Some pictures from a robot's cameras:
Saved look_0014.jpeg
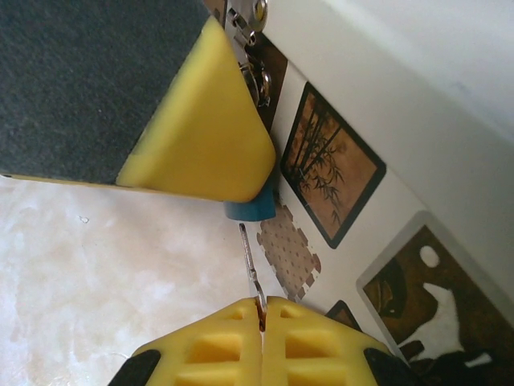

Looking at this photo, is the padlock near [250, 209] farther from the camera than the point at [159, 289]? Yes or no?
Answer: no
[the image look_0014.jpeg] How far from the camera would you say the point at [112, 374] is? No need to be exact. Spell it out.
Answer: fourteen centimetres
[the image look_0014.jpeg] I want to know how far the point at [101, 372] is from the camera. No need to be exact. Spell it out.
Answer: fourteen centimetres
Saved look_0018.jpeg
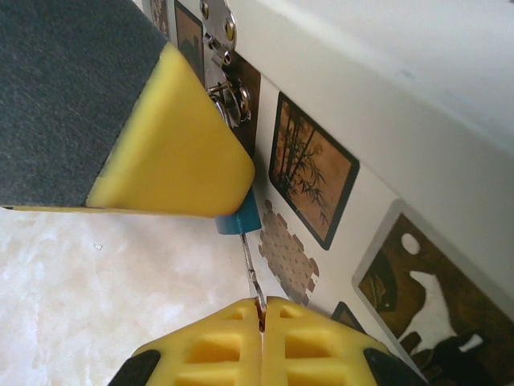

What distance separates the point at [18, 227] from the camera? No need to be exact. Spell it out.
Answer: twenty-two centimetres
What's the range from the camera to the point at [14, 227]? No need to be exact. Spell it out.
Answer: twenty-two centimetres
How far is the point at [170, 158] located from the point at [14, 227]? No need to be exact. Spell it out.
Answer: twenty-two centimetres
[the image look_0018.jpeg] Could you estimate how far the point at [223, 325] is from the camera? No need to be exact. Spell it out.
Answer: seven centimetres
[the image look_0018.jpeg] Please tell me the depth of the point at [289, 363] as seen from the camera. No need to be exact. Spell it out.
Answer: six centimetres
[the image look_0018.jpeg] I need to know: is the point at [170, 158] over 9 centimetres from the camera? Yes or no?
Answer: no
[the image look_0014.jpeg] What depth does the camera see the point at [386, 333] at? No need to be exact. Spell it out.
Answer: seven centimetres
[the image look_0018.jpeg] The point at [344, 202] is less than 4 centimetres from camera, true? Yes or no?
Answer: no
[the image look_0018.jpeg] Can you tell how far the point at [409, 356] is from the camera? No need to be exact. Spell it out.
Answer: six centimetres
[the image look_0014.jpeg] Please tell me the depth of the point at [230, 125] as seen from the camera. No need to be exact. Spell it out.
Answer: seven centimetres
